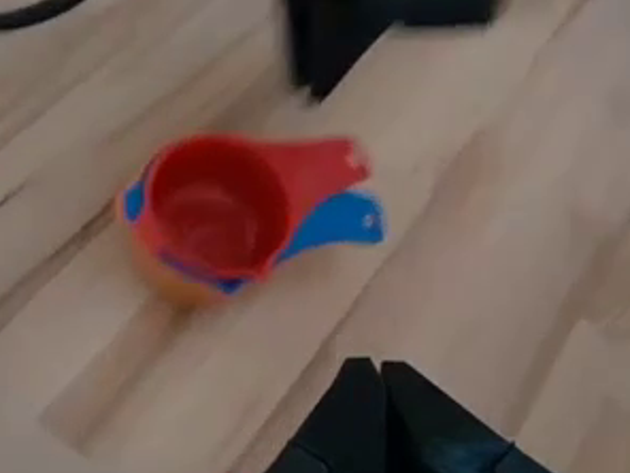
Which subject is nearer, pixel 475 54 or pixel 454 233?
pixel 454 233

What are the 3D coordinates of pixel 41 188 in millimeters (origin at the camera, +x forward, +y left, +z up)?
(380, 149, 26)

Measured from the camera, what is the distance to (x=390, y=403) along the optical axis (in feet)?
0.284

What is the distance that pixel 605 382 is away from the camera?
0.479 metres

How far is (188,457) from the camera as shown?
0.361m

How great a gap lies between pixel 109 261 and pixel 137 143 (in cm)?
7.4

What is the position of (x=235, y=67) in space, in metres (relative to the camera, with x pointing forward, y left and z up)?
(0.450, 0.051, 0.108)

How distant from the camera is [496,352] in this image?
0.453m

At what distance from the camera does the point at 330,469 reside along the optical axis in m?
0.068

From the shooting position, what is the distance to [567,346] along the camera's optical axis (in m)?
0.476

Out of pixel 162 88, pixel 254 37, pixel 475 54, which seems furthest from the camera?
pixel 475 54

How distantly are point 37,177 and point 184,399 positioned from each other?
5.72 inches

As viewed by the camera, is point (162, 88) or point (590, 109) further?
point (590, 109)

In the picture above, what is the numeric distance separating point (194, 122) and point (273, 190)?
0.089 m

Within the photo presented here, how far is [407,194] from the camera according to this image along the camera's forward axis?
1.535ft

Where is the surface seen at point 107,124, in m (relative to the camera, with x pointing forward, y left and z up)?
(0.406, 0.120, 0.064)

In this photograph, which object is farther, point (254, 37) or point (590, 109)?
point (590, 109)

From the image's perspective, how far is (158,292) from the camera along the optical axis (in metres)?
0.384

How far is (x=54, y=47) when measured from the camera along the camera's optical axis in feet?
1.343

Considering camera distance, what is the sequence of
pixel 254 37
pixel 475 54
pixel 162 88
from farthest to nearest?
pixel 475 54 → pixel 254 37 → pixel 162 88

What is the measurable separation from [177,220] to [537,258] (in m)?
0.263

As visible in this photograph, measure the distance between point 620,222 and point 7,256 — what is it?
43.5 centimetres

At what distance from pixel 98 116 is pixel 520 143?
0.991 ft
